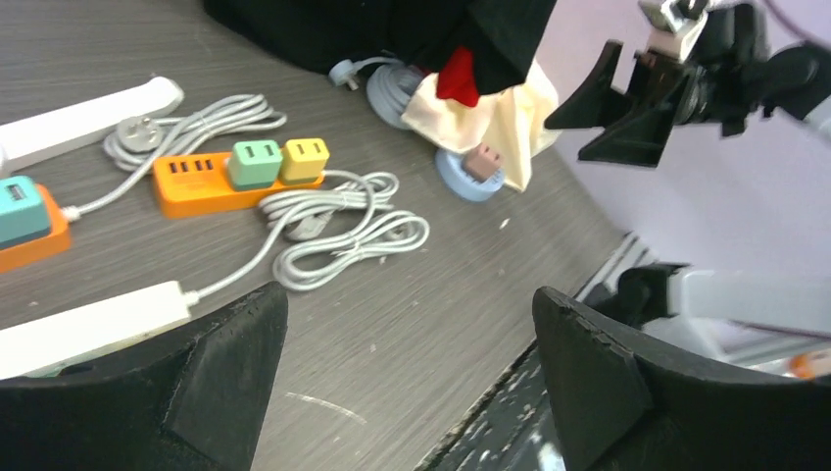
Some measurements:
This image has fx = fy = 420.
Prompt: Sharing only one half of the picture, left or right, which half would mostly show the teal plug at x=255, y=162?
1: right 2: left
Response: 2

Prompt: In image coordinates where x increases rightward, what sign, negative or positive, does the horizontal displacement from the teal plug at x=255, y=162 to the white power strip at x=47, y=134 have?
1: negative 2: positive
Response: 1

